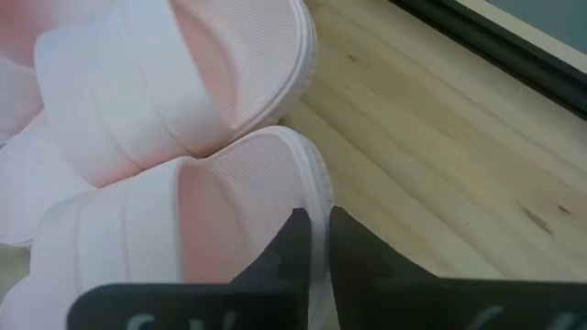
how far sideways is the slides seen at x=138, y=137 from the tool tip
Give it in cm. It comes to 7.8cm left.
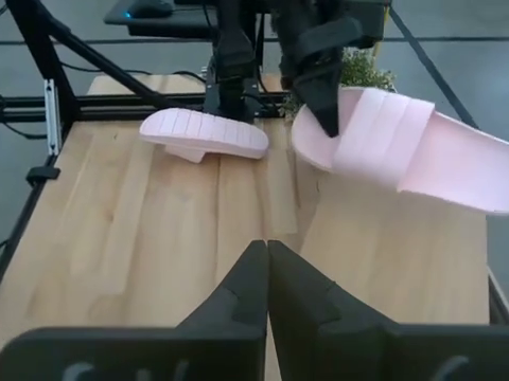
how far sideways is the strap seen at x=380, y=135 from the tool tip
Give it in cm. It comes to 13.5cm right.
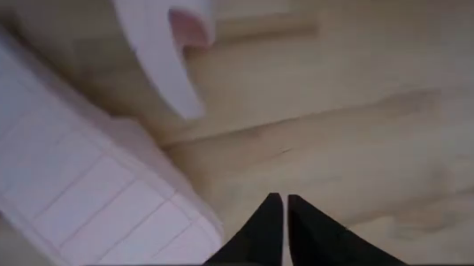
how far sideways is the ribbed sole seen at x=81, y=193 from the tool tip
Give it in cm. It comes to 13.5cm left.
